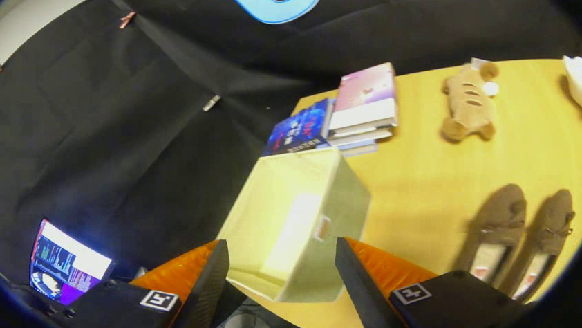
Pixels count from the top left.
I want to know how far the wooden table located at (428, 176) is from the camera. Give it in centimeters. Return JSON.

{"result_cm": 39.5}

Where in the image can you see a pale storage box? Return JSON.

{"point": [295, 221]}

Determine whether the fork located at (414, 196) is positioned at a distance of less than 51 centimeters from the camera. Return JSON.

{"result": null}

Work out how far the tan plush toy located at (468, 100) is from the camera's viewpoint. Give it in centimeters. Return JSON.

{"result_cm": 34.3}

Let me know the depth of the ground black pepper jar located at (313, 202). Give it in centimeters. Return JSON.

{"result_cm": null}

